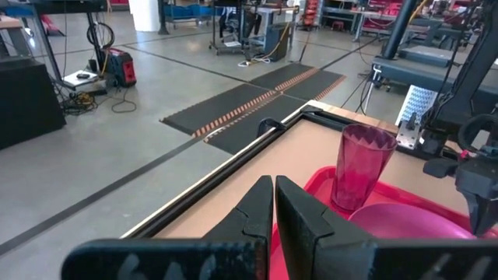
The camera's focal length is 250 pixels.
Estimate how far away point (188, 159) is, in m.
2.09
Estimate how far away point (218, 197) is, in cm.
51.7
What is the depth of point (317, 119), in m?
0.83
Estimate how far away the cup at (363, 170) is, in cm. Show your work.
True size ≈ 7.3 cm
Edge pixels: (336, 165), (380, 173)
Apparent size = √((380 − 336)² + (173 − 165)²) = 45 px
Distance from the camera = focal length × true size / apparent size = 250 × 7.3 / 45 = 40.6 cm
